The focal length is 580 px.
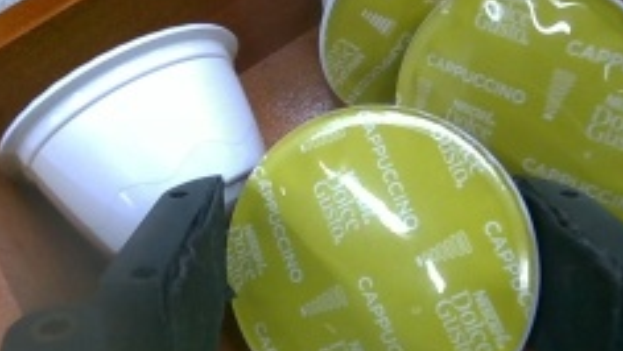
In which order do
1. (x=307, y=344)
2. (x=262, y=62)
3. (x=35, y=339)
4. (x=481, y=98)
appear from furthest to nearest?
(x=262, y=62), (x=481, y=98), (x=307, y=344), (x=35, y=339)

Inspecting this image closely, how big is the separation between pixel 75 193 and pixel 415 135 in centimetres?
6.1

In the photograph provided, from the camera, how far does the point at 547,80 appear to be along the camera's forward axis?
99mm

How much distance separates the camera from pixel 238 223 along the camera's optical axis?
0.287 feet

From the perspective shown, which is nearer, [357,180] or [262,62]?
[357,180]

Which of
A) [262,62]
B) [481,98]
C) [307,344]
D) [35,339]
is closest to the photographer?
[35,339]

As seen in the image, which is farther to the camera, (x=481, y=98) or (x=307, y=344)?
(x=481, y=98)

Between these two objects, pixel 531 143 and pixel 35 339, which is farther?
pixel 531 143

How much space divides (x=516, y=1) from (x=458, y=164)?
0.133 ft

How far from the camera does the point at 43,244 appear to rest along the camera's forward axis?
0.110m

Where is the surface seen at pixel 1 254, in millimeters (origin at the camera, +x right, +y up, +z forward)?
(-49, -12, 90)

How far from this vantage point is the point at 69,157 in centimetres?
10.0

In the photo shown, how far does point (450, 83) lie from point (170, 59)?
0.053 m

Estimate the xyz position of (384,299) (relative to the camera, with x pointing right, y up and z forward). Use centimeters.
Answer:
(1.0, -1.7, 7.9)

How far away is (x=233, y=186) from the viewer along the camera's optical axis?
0.339ft

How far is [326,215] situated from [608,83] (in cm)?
5.2

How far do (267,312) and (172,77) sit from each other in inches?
1.78

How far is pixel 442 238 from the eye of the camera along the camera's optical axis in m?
0.078

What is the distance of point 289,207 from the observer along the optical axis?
8.4cm

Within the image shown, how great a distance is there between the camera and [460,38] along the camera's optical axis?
0.109 metres

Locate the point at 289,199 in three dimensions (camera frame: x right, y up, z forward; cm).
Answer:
(-0.3, -0.4, 8.4)

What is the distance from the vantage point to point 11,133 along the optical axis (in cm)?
10.0
